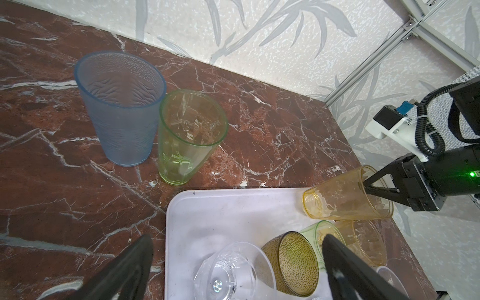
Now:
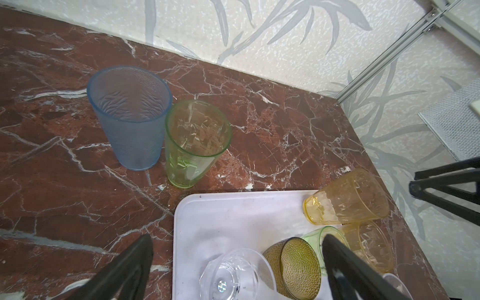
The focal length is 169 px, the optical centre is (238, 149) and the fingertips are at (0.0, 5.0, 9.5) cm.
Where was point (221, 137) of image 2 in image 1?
[216, 131]
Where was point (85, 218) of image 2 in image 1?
[67, 216]
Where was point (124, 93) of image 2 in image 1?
[115, 82]
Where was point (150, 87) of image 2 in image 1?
[143, 76]
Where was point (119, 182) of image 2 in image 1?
[107, 178]
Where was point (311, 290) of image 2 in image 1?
[309, 284]
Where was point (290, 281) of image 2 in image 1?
[287, 277]
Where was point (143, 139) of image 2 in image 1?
[135, 128]
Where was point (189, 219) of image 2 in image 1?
[182, 217]
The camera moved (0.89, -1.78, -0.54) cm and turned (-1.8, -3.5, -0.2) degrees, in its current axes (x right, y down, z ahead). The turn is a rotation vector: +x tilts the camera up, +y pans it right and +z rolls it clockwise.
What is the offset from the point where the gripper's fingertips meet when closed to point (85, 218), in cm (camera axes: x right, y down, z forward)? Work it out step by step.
Match in image 1: (67, 216)
Lens distortion: small
Without the rotation = (67, 216) rotated by (1.8, 3.5, 0.2) degrees = (88, 206)
Parallax in y = 206 - 218 = -12 px
Pixels from centre = 206 - 149 = 57 px
Depth = (focal length · move down - pixels from centre · move ahead) / parallax = (169 · (-1.78) - 57 · (-0.54)) / (-12) = (-300.82 - (-30.78)) / (-12) = -270.04 / (-12) = 22.5 cm
Right of the camera ≈ -20.5 cm
Down from the camera ≈ 8.6 cm
From the fingertips = (right, down, depth) - fingertips = (-20.5, 8.6, 22.5) - (0.0, 5.0, 9.5) = (-20.5, 3.6, 13.0) cm
Between the fingers? no
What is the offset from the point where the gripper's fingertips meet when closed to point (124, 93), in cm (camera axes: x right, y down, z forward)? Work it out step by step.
Match in image 1: (115, 82)
Lens distortion: small
Without the rotation = (115, 82) rotated by (1.8, 3.5, 0.2) degrees = (129, 78)
Parallax in y = 78 - 93 = -15 px
Pixels from centre = 78 - 149 = -71 px
Depth = (focal length · move down - pixels from centre · move ahead) / parallax = (169 · (-1.78) - (-71) · (-0.54)) / (-15) = (-300.82 - 38.34) / (-15) = -339.16 / (-15) = 22.6 cm
Right of the camera ≈ -15.3 cm
Down from the camera ≈ -7.0 cm
From the fingertips = (right, down, depth) - fingertips = (-15.3, -7.0, 22.6) - (0.0, 5.0, 9.5) = (-15.3, -12.0, 13.1) cm
Between the fingers? no
